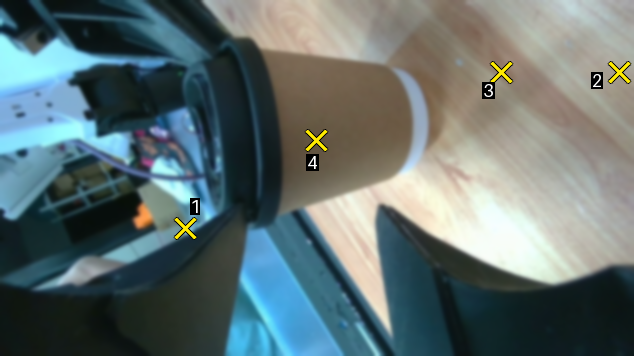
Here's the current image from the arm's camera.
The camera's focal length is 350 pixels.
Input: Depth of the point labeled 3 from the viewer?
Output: In this image, the depth of the point labeled 3 is roughly 15.0 centimetres.
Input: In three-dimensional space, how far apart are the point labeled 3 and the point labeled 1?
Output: The distance from the point labeled 3 to the point labeled 1 is 421.8 centimetres.
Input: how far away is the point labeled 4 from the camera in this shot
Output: Seen from the camera, the point labeled 4 lies at a depth of 14.1 centimetres.
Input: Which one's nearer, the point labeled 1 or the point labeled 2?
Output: In the comparison between the point labeled 1 and the point labeled 2, the closer to the camera is the point labeled 2.
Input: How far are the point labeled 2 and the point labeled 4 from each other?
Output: The distance of the point labeled 2 from the point labeled 4 is about 10.7 centimetres.
